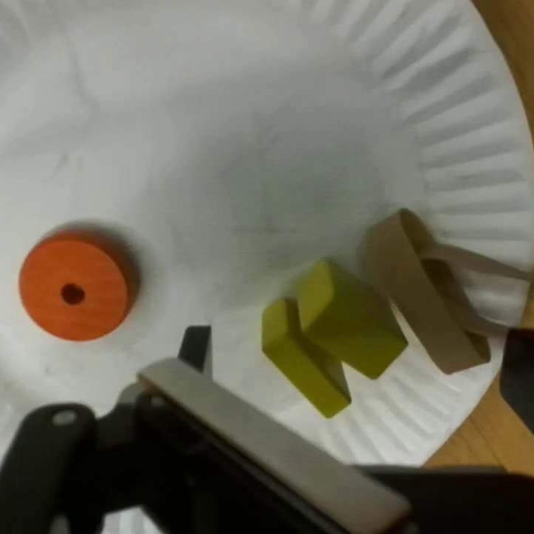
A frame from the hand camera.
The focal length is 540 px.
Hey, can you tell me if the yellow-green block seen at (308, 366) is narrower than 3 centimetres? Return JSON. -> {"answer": true}
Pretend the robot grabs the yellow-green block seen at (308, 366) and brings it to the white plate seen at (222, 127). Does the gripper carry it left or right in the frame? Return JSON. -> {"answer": "left"}
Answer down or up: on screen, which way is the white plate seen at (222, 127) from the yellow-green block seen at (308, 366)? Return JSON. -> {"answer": "up"}
